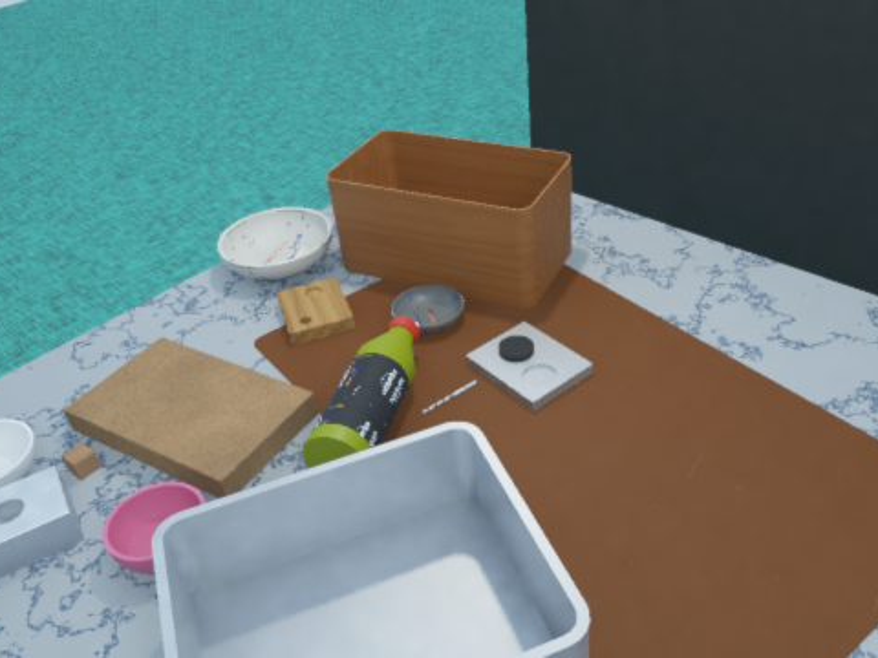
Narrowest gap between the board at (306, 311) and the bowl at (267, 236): 22 mm
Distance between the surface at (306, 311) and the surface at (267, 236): 178 mm
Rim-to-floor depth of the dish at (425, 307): 15 mm
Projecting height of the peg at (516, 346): 6 mm
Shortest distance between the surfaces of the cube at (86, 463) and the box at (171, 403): 17 mm
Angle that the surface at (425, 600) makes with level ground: 0 degrees
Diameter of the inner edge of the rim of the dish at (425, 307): 71 mm
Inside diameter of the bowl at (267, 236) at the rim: 120 mm
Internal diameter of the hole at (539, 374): 32 mm
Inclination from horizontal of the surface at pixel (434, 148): 90 degrees
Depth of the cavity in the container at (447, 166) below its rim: 113 mm
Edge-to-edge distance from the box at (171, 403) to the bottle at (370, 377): 25 mm
